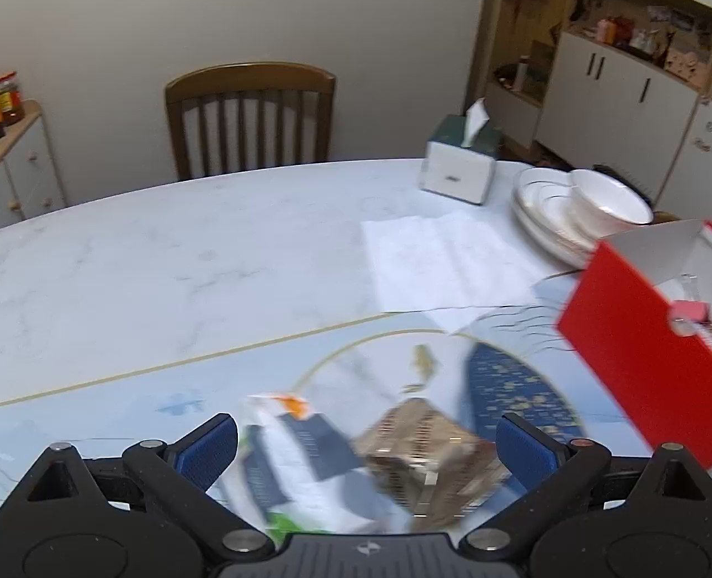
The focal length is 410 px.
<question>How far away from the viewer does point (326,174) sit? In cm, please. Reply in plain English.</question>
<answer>About 55.8cm from the camera.</answer>
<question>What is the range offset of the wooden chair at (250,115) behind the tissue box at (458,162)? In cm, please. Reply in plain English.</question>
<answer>Estimated 57.6cm.</answer>
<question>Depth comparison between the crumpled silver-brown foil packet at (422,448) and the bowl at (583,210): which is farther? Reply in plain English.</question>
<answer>The farther one is the bowl.</answer>
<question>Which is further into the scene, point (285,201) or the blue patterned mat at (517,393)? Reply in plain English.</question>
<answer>Point (285,201) is deeper.</answer>
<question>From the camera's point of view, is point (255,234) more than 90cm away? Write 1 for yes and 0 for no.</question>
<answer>0</answer>
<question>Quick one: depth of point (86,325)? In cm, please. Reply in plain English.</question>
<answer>Depth: 33.0cm.</answer>
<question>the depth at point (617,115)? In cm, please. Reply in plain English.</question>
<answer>179.8cm, roughly.</answer>
